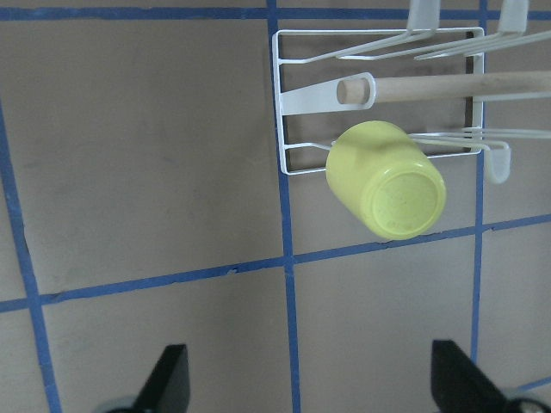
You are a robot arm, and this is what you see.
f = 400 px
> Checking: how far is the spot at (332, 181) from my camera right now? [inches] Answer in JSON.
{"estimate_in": 12.6}
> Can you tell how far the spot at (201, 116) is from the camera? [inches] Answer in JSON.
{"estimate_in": 14.4}
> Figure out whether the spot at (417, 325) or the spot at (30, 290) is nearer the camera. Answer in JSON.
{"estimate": "spot at (30, 290)"}
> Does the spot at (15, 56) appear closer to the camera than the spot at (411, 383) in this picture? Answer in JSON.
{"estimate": true}
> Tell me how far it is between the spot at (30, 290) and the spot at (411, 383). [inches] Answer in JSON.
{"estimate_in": 16.9}
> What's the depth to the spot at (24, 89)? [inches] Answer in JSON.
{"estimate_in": 12.8}
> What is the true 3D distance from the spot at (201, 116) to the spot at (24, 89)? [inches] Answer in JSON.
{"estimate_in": 5.7}
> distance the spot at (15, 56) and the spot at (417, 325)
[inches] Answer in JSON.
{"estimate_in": 19.1}
